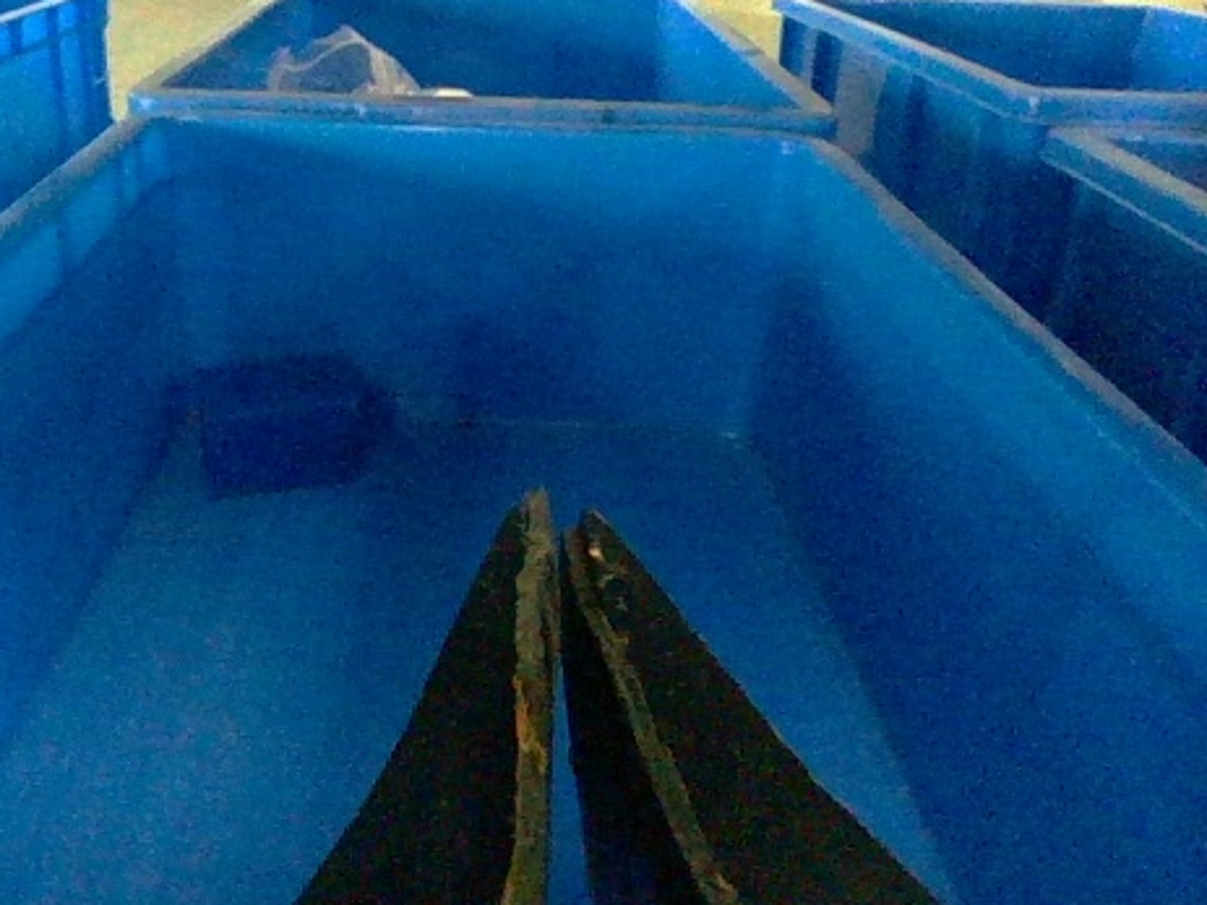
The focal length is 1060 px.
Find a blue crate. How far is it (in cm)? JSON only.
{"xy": [613, 37], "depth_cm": 91.3}
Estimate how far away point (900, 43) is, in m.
0.655
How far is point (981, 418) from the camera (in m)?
0.298
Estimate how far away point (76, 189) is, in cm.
38.8
